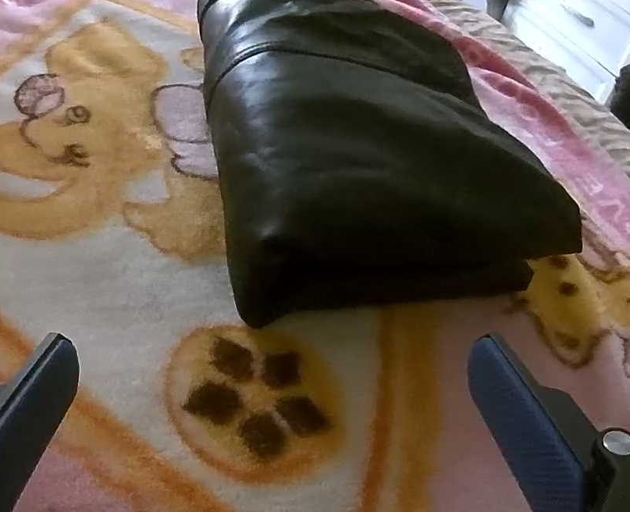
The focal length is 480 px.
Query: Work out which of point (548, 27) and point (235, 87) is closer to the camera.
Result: point (235, 87)
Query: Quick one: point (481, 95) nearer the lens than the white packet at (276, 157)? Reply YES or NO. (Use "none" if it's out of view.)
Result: none
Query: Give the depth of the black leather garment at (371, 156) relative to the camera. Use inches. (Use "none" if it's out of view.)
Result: 9.9 inches
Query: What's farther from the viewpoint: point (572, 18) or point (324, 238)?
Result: point (572, 18)
